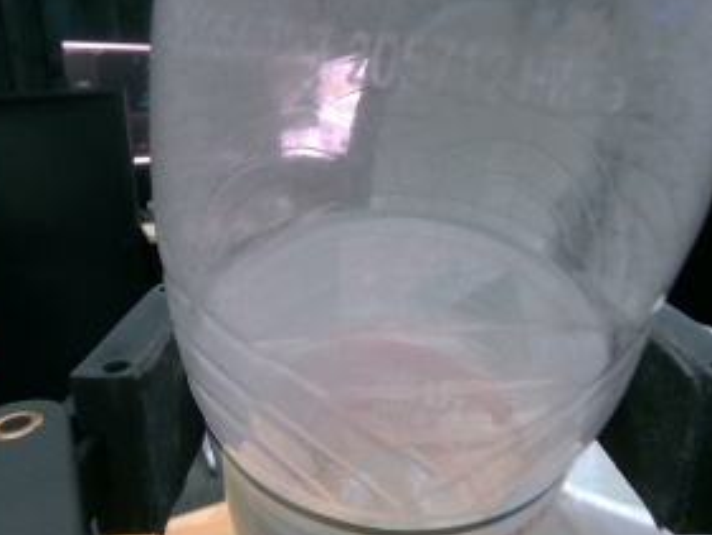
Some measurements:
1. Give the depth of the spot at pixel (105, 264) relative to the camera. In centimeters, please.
Around 154.2 cm
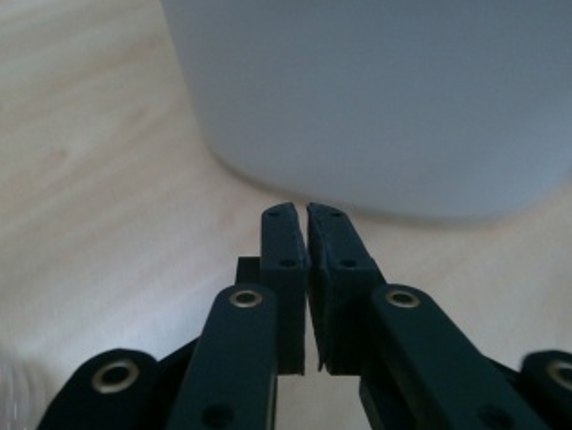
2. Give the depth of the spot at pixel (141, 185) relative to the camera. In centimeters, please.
Around 19.5 cm
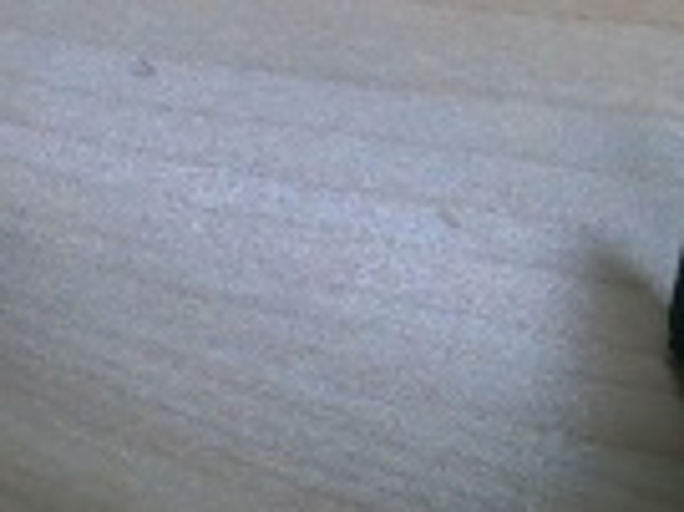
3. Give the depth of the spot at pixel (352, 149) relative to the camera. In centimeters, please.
Around 11.2 cm
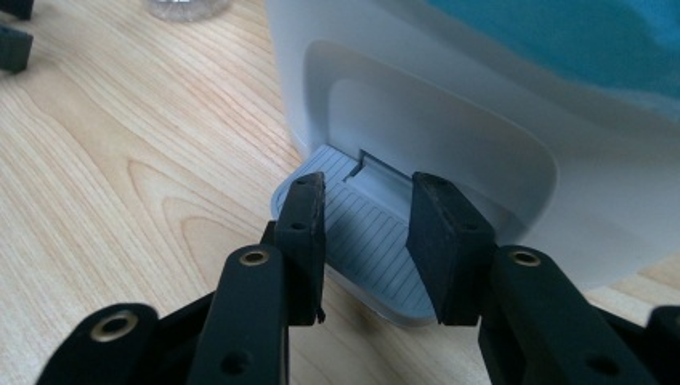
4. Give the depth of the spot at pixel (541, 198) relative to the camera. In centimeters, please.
Around 8.5 cm
